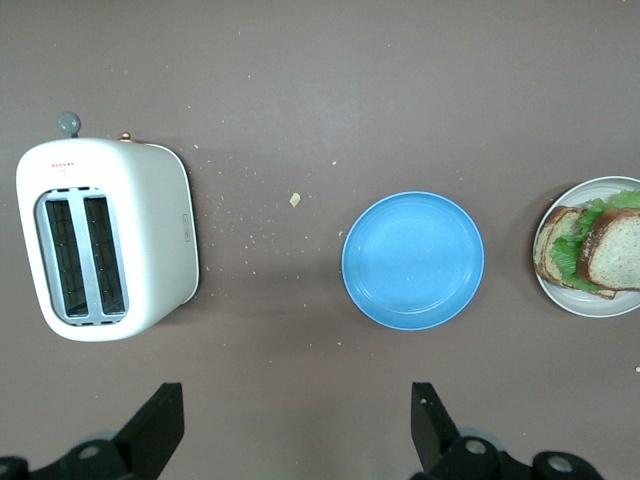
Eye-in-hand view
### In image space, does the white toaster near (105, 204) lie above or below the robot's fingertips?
The white toaster near (105, 204) appears above the robot's fingertips in the camera image.

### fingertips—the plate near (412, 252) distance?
approx 420 mm

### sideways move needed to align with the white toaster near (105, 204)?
Approximately 232 mm left.

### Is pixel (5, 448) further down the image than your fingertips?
Yes.

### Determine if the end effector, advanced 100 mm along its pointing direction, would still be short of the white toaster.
yes

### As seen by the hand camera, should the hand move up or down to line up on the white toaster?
Nudge it up.

